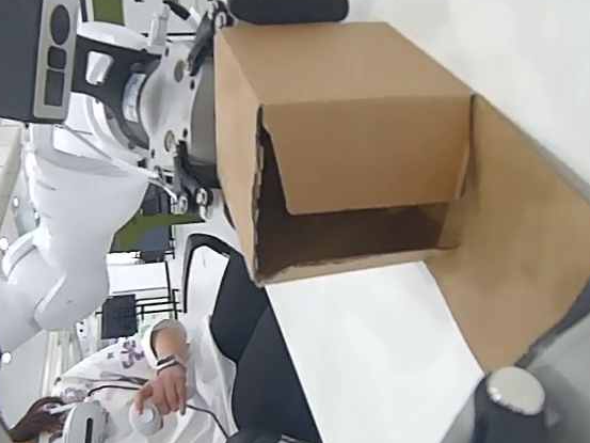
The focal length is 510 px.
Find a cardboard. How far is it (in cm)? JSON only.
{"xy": [352, 152], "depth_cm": 17.4}
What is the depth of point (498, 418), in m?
0.072
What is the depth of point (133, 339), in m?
1.167
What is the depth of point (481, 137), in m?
0.170
